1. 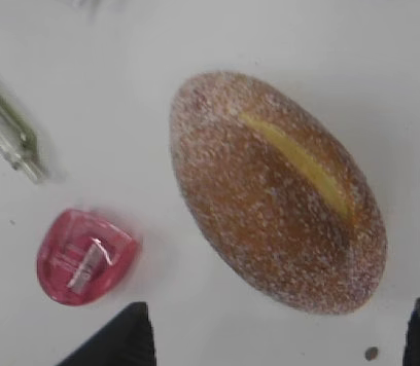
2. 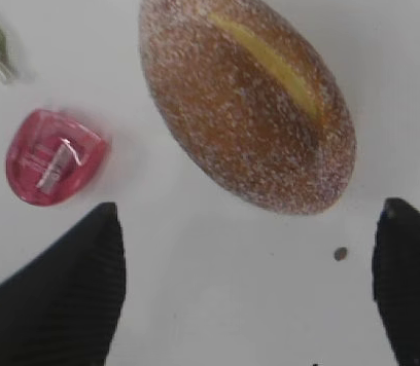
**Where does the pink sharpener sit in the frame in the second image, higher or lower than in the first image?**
higher

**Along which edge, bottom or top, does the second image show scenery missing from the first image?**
bottom

